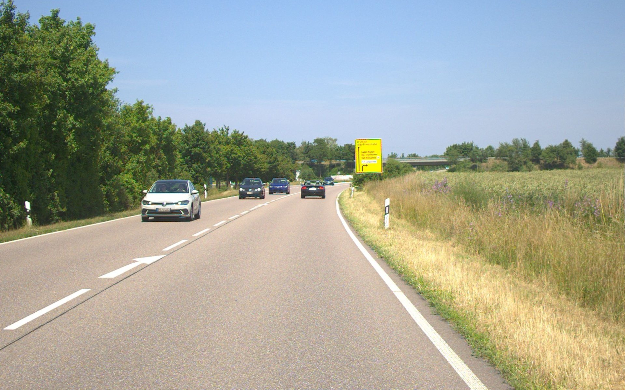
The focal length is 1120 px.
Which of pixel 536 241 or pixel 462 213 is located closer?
pixel 536 241

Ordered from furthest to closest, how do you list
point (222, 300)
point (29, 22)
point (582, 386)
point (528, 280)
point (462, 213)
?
point (29, 22) > point (462, 213) > point (528, 280) > point (222, 300) > point (582, 386)

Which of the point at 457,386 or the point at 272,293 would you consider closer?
the point at 457,386

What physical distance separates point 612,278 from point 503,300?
1.93 metres

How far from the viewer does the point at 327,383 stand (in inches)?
327

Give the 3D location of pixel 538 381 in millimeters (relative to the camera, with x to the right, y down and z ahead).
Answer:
(1681, 1395, 8206)

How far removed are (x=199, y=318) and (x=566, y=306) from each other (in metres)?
5.21

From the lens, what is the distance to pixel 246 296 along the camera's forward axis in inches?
558

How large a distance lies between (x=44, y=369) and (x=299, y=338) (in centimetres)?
263

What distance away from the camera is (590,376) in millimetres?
8319

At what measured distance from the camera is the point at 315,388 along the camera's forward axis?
8091 mm

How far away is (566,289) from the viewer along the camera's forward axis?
16018mm

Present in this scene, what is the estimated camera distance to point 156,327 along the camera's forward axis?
36.8ft

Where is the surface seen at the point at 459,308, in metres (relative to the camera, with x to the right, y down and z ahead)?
(1.68, 1.32, 12.57)

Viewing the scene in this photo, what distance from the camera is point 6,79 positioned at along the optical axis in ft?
109

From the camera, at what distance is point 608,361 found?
373 inches

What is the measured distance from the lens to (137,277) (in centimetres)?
1677

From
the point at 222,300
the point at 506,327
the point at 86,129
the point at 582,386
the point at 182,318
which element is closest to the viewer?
the point at 582,386

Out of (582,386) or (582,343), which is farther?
(582,343)

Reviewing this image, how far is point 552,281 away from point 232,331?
7604 millimetres

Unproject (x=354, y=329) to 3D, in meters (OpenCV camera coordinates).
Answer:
(0.45, 1.39, 11.23)

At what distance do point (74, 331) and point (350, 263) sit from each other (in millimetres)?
9191

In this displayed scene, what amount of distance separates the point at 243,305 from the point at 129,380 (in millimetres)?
4933
